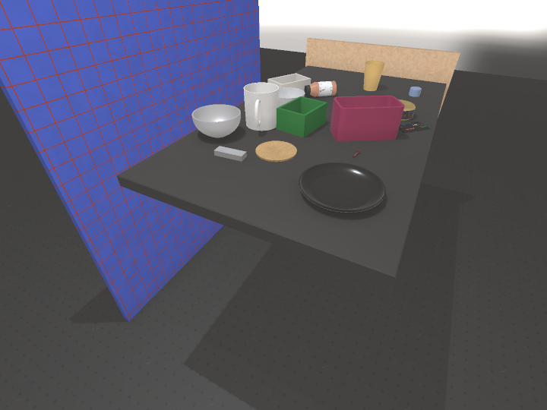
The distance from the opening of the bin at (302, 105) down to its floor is 2 inches.
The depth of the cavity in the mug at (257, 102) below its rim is 4 inches.
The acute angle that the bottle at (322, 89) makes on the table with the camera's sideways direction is 12°.
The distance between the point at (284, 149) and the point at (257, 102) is 5 inches.
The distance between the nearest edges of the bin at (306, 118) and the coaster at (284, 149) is 2 inches.
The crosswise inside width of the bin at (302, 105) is 3 inches.
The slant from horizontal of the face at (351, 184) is 0°.
